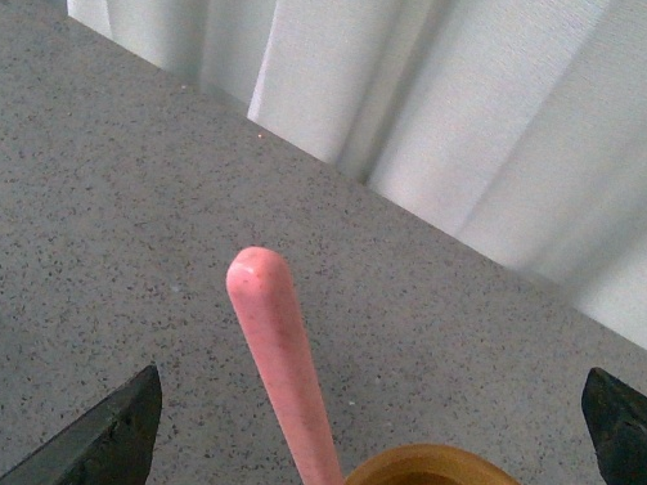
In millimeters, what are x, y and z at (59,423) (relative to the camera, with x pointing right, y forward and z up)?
(-127, 240, -87)

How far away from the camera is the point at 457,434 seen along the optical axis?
0.296 meters

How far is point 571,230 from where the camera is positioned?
39.4 cm

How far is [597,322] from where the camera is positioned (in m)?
0.395

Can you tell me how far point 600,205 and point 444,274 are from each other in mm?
124

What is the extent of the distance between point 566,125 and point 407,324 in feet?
0.525

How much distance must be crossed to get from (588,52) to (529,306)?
0.183 metres

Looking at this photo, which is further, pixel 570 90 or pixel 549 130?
pixel 549 130

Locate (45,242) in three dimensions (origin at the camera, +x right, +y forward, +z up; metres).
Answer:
(-0.166, 0.304, 0.000)

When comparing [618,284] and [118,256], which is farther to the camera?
[618,284]

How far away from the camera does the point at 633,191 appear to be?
0.361 m

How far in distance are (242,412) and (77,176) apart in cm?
19.6

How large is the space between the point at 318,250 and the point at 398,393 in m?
0.113

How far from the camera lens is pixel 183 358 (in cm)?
28.0

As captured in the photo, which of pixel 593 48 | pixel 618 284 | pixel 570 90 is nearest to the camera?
pixel 593 48

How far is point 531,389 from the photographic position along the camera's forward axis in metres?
0.334

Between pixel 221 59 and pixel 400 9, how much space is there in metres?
0.191

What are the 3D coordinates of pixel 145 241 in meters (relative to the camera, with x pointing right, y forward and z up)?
(-0.113, 0.324, 0.001)

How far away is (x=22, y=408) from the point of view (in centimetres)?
24.0

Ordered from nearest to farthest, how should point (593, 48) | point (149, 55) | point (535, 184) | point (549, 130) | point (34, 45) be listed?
point (593, 48) < point (549, 130) < point (535, 184) < point (34, 45) < point (149, 55)

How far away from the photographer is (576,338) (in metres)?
0.376

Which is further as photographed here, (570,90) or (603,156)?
(603,156)

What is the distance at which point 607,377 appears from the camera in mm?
94
